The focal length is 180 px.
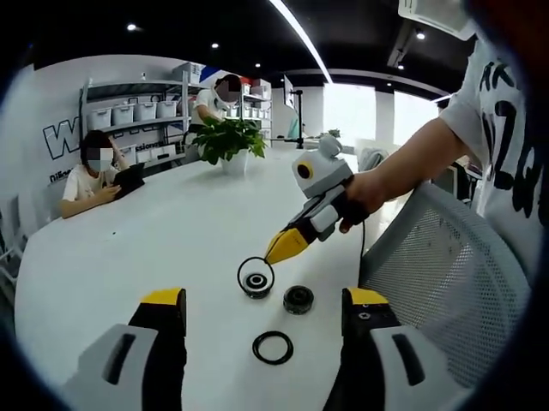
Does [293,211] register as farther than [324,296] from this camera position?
Yes

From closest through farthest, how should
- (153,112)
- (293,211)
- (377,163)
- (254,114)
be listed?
1. (293,211)
2. (377,163)
3. (153,112)
4. (254,114)

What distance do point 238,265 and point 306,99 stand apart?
5.962 m

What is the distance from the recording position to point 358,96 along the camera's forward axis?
422.1 cm

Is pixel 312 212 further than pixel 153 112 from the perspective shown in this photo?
No

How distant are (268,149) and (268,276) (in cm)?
165.2

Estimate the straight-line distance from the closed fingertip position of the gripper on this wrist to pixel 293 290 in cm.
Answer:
13.8

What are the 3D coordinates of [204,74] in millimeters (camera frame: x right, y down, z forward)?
(-1379, -2725, 2734)

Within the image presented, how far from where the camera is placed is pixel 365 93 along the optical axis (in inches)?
160.98

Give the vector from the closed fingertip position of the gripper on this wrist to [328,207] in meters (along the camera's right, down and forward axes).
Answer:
(0.061, -0.061, 0.090)

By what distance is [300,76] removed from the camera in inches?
179.94

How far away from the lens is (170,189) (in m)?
0.723

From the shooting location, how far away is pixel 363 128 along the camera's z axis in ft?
14.695

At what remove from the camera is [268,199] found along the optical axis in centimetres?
58.9

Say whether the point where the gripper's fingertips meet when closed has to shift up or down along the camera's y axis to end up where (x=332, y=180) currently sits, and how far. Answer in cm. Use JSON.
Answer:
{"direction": "up", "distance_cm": 9.8}

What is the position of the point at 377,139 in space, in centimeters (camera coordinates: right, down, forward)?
(307.0, -205.5, 444.3)

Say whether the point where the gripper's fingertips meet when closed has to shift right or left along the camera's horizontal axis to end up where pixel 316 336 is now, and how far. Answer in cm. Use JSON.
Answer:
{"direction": "right", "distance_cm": 5.3}

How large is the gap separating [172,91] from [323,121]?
4277 millimetres

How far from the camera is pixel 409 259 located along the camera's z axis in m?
0.207

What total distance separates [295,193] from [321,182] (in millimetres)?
402

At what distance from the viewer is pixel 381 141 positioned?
4254 mm

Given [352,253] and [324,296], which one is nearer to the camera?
[324,296]

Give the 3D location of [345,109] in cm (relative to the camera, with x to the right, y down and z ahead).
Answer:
(215.7, -299.7, 451.2)

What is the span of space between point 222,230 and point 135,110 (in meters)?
2.213

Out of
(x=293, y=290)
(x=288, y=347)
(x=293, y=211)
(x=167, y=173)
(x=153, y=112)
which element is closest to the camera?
(x=288, y=347)

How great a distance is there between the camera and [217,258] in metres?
0.331

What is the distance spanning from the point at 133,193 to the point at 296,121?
1.915 m
